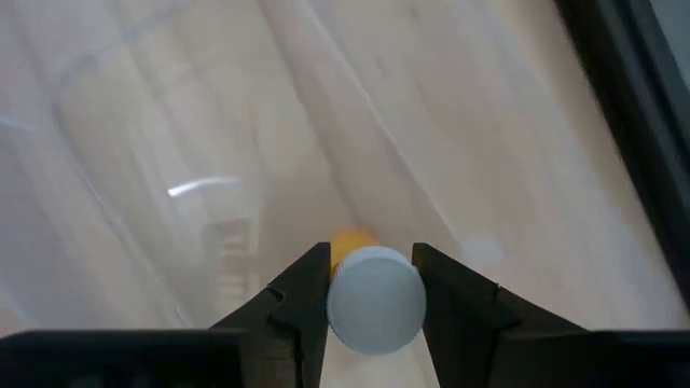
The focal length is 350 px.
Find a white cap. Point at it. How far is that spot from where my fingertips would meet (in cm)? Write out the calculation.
Where the fingertips would meet: at (376, 255), depth ≈ 10.9 cm
White cap: at (377, 295), depth ≈ 8.6 cm
Ahead = object depth − fingertip depth = 8.6 − 10.9 = -2.3 cm
Right of the fingertips ≈ -0.2 cm
Down from the fingertips ≈ 0.6 cm
Straight-line distance = √(ahead² + right² + down²) = √((-2.3)² + (-0.2)² + 0.6²) = 2.4 cm
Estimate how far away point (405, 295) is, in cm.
8.7
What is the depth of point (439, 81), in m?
0.16
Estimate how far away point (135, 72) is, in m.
0.15
